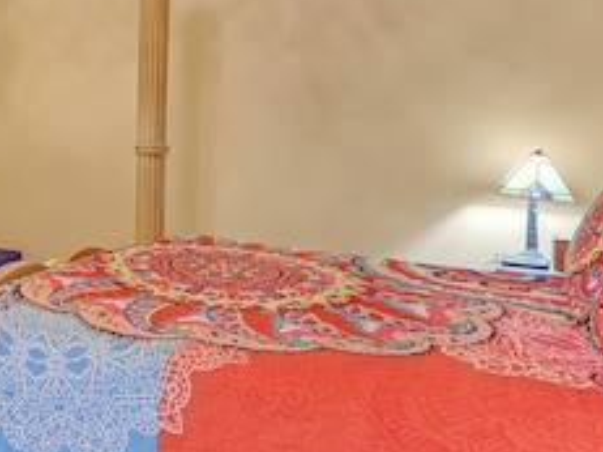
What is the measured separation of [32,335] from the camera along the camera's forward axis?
50.5 inches

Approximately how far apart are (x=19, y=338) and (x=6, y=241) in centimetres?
307

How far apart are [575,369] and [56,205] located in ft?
10.6

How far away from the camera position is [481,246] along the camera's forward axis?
3433mm

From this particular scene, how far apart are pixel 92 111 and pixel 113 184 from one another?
0.49 meters

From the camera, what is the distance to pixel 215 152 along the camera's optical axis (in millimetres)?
3661

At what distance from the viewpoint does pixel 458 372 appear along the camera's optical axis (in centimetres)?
135

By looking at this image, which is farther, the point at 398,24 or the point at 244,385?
the point at 398,24

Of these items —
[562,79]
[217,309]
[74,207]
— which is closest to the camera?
[217,309]

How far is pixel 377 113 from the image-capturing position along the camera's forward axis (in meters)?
3.46

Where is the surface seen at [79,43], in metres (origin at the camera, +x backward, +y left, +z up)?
(-3.70, 1.40, 1.17)

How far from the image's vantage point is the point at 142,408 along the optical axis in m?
1.19

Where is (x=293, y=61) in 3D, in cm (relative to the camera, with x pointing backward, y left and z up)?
(-350, 6, 91)

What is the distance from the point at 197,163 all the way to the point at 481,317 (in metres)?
2.26

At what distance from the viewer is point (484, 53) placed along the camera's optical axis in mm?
3323

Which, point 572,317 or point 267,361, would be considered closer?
point 267,361

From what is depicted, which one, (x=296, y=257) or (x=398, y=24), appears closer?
(x=296, y=257)

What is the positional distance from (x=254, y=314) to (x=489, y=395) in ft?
1.62

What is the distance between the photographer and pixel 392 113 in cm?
345

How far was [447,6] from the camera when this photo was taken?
3.32 m

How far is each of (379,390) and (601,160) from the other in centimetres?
243

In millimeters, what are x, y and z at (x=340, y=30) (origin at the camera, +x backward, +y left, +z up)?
(-3426, -180, 1048)

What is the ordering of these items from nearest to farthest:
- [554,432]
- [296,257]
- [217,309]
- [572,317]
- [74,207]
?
[554,432] < [217,309] < [572,317] < [296,257] < [74,207]
